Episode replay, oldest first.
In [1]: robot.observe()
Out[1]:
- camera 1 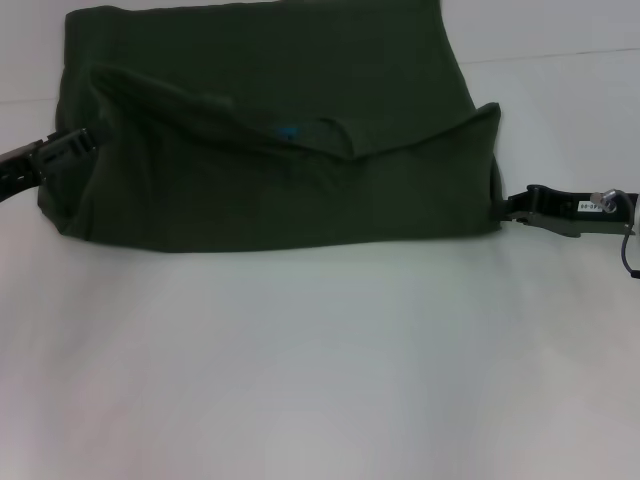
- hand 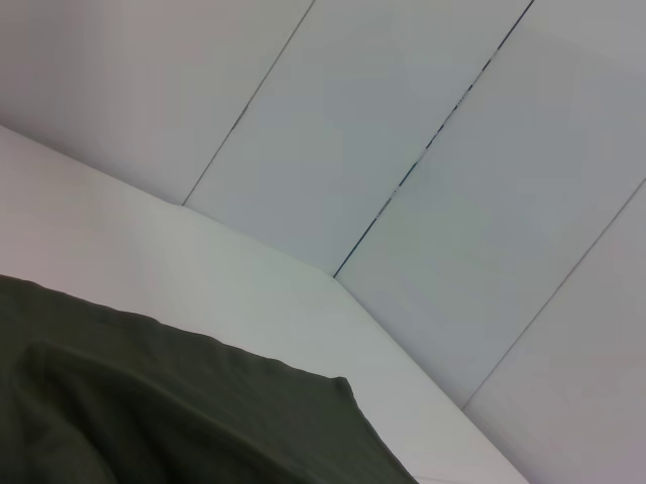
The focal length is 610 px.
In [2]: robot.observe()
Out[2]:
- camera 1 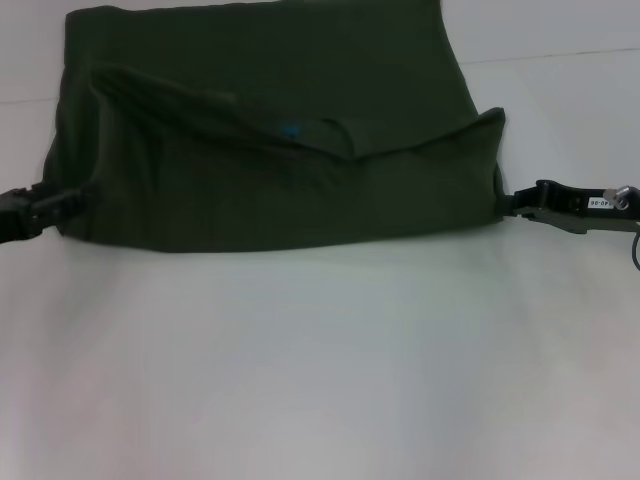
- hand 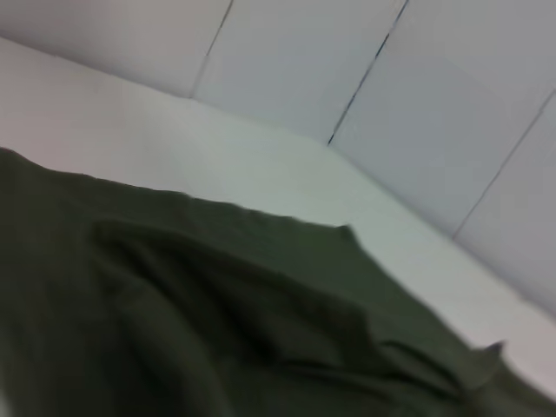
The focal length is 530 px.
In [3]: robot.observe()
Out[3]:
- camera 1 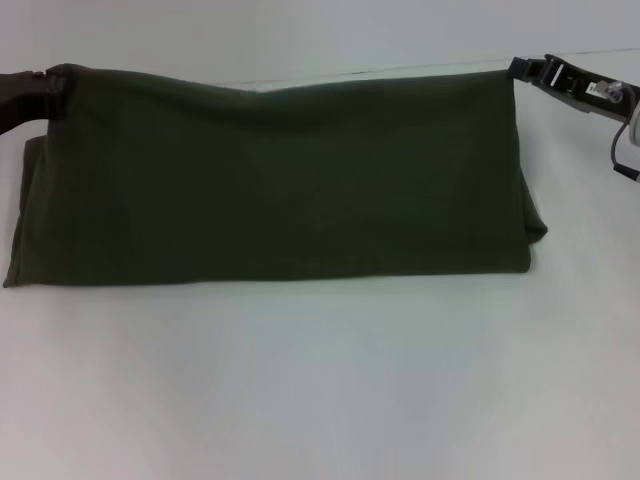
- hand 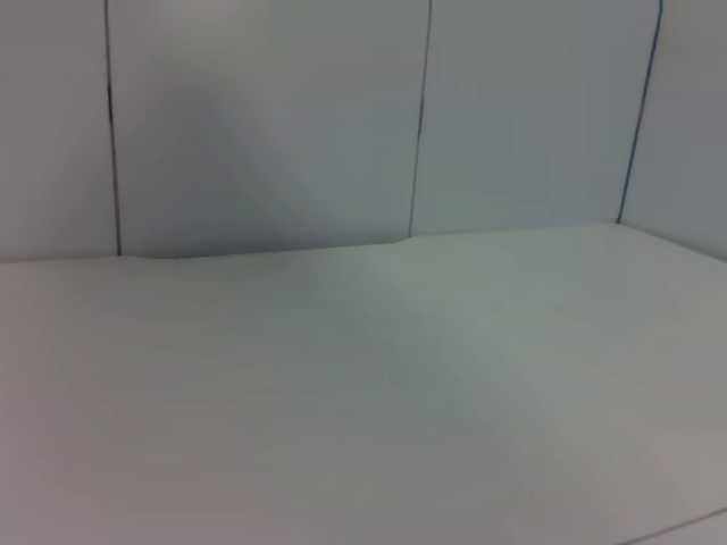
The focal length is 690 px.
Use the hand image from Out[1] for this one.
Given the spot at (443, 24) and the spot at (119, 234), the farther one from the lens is the spot at (443, 24).
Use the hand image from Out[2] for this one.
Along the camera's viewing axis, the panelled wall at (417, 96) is 115.0 centimeters out.
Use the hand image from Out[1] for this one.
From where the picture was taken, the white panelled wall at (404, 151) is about 123.8 centimeters away.
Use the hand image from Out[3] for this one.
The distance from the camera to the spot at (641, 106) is 110.0 centimeters.
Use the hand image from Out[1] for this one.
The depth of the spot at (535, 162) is 110.4 centimeters.
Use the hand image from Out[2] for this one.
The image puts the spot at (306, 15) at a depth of 107.4 centimeters.
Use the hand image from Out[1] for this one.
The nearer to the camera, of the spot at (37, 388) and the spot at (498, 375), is the spot at (37, 388).
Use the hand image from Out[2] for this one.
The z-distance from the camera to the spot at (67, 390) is 29.9 centimeters.
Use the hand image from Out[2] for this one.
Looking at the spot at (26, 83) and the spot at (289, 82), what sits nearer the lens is the spot at (26, 83).
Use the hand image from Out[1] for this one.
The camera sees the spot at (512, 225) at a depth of 109.6 centimeters.
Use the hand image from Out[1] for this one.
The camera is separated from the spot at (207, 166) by 103.2 centimeters.
